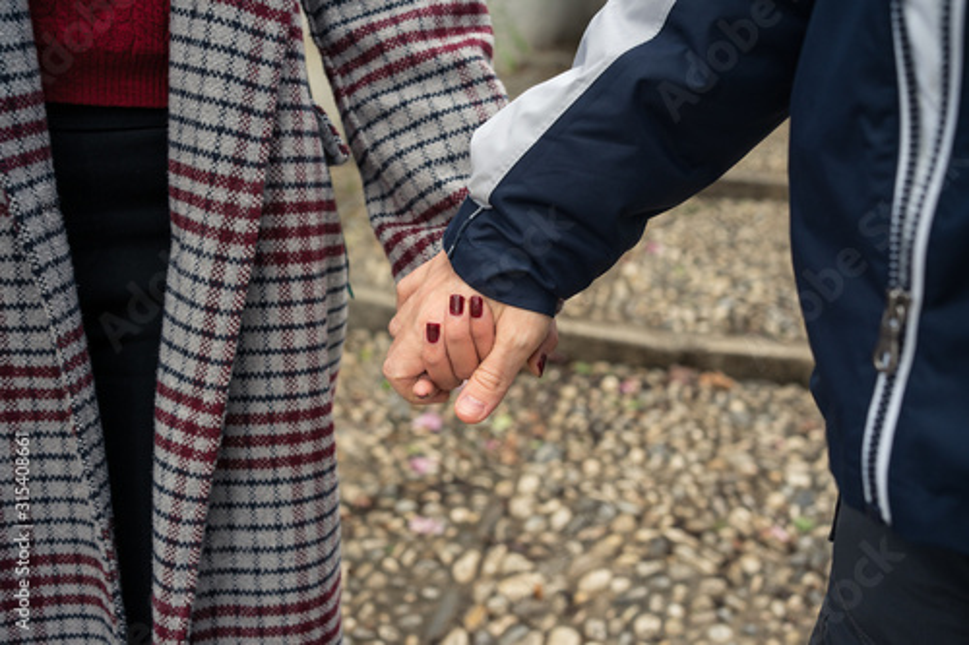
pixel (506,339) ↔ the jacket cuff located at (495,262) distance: 0.07 meters.
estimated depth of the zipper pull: 0.99 meters.
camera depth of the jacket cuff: 1.21 meters.
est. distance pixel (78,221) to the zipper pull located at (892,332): 0.70 meters.
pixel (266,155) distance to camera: 1.25 meters.
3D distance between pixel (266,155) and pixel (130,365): 0.26 meters.
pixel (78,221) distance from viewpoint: 1.32 meters.
